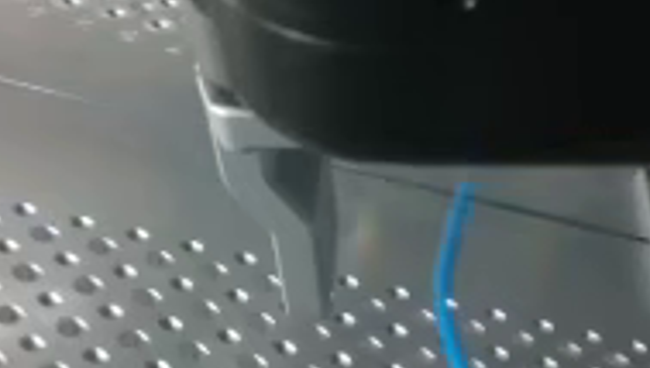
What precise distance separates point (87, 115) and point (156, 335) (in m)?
0.120

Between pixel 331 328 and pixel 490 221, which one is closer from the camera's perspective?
pixel 331 328

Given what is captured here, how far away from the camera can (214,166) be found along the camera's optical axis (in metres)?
0.434

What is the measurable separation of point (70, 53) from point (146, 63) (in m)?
0.031

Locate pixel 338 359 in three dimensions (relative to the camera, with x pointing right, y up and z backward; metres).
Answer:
(0.005, -0.063, -0.372)

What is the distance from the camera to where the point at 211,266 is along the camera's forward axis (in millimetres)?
392

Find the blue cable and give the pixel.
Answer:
(455, 352)

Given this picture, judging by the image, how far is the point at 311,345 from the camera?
37.0 centimetres

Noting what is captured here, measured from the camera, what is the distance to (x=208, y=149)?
17.41 inches

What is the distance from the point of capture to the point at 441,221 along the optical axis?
0.440 meters

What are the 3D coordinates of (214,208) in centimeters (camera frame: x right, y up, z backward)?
(-4.3, -1.0, -41.7)

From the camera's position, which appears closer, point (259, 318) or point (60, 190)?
point (259, 318)

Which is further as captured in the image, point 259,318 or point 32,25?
point 32,25

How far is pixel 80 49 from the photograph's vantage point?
18.64 inches

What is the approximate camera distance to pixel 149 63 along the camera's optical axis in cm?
47.8

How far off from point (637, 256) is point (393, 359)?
141 millimetres

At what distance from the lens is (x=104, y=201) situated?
406 mm

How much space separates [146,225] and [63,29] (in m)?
0.126
